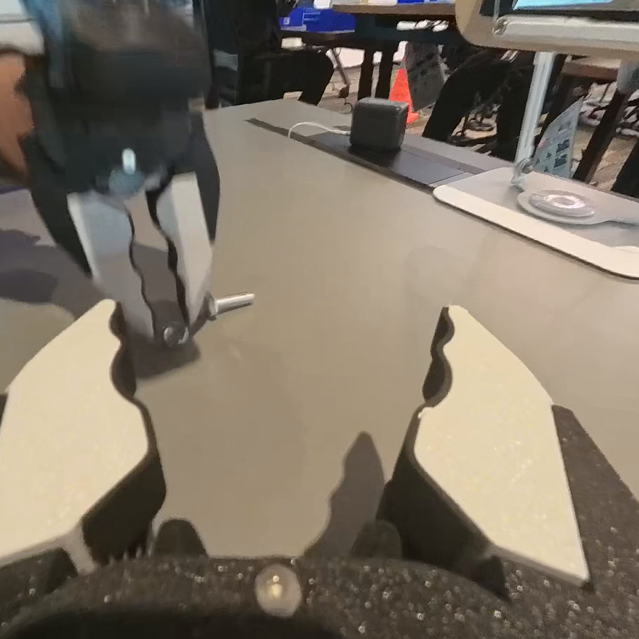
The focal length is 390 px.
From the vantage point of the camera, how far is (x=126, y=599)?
0.148 ft

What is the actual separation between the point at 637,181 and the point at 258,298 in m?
1.171

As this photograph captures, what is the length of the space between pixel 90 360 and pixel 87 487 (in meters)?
0.036

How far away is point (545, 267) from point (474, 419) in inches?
12.65

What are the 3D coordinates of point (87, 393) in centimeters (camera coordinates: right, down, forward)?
(-5.1, 1.6, 7.9)

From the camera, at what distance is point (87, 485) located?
61 mm

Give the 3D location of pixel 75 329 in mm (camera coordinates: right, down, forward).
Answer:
(-66, 3, 97)

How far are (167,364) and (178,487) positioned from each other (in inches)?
3.38

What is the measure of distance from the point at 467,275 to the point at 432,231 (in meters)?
0.079

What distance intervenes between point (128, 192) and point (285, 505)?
0.192 m

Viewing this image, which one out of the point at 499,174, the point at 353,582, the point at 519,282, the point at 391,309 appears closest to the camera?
the point at 353,582

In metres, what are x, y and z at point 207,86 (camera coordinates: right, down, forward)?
(-0.038, -0.077, 0.126)

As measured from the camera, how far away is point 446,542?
0.219 feet

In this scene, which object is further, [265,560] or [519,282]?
[519,282]

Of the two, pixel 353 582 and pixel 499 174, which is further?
pixel 499 174

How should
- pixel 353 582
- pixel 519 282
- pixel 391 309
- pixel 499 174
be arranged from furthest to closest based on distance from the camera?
pixel 499 174, pixel 519 282, pixel 391 309, pixel 353 582

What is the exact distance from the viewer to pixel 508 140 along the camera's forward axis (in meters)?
2.245

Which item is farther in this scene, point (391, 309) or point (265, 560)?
point (391, 309)

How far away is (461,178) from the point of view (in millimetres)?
501

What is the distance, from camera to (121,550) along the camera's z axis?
0.215 feet

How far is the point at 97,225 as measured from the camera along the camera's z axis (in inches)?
7.51

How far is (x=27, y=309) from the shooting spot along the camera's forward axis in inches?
10.83

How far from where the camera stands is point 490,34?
0.394 m
